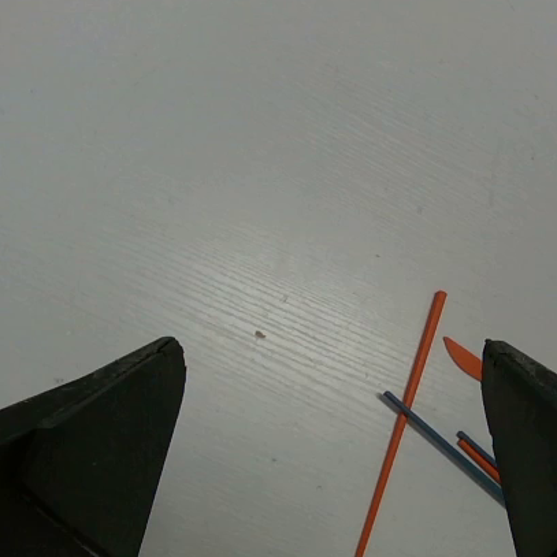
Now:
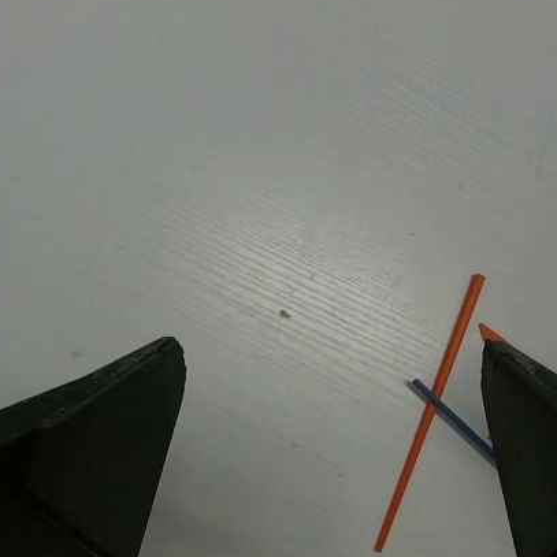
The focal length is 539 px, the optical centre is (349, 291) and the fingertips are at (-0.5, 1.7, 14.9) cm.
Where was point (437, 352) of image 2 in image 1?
[405, 365]
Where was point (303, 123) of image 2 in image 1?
[271, 156]
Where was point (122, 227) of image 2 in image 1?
[102, 257]
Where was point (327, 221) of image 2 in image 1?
[297, 246]
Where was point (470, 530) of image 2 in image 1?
[445, 535]
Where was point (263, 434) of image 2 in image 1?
[242, 450]
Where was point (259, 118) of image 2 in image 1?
[230, 151]
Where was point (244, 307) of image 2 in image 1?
[221, 329]
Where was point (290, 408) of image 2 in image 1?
[268, 424]
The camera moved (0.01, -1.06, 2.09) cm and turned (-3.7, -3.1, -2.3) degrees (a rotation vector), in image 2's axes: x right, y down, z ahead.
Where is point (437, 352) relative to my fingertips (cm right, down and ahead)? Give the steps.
Same point in image 1: (405, 365)
Lens distortion: small
Corrected for the turn = (405, 365) rotated by (3.7, 3.1, 2.3) degrees = (432, 333)
Parallax in y = 333 - 352 = -19 px
Pixels from centre = 333 - 291 = 42 px
Depth = (focal length · move down - pixels from centre · move ahead) / parallax = (539 · (-1.06) - 42 · 2.09) / (-19) = (-571.34 - 87.78) / (-19) = -659.12 / (-19) = 34.7 cm
Right of the camera = (x - centre x) · depth / focal length = (437 - 349) · 34.7 / 539 = 5.7 cm
Down from the camera = (y - centre y) · depth / focal length = (352 - 291) · 34.7 / 539 = 3.9 cm
From the fingertips = (right, down, depth) - fingertips = (5.7, 3.9, 34.7) - (-0.5, 1.7, 14.9) = (6.2, 2.2, 19.8) cm
Between the fingers? no
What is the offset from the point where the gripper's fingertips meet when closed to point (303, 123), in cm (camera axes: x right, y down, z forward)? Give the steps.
Same point in image 1: (271, 156)
Lens distortion: small
Corrected for the turn = (271, 156) rotated by (3.7, 3.1, 2.3) degrees = (306, 117)
Parallax in y = 117 - 123 = -6 px, too small to triangulate
Estimated depth ≈ 35.5 cm
Right of the camera = (x - centre x) · depth / focal length = (303 - 349) · 35.5 / 539 = -3.0 cm
Down from the camera = (y - centre y) · depth / focal length = (123 - 291) · 35.5 / 539 = -11.1 cm
From the fingertips = (right, down, depth) - fingertips = (-3.0, -11.1, 35.5) - (-0.5, 1.7, 14.9) = (-2.5, -12.8, 20.6) cm
Between the fingers? no
